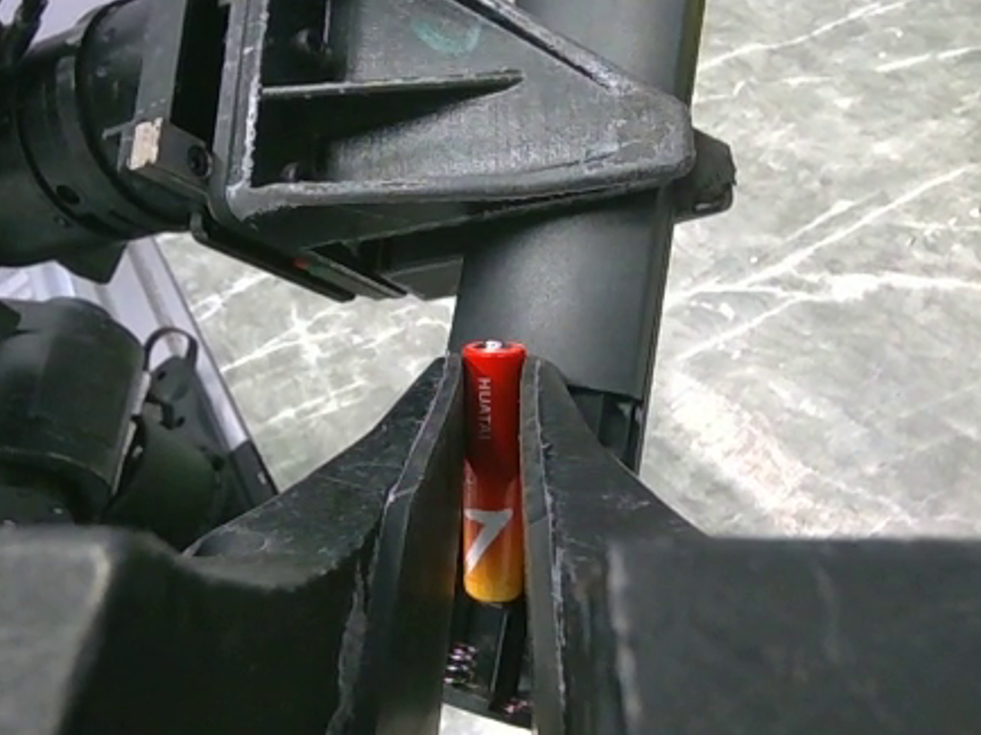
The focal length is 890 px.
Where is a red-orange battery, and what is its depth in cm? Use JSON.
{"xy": [491, 365], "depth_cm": 13.9}
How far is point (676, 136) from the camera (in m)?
0.147
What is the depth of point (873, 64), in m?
0.450
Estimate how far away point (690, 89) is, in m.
0.166
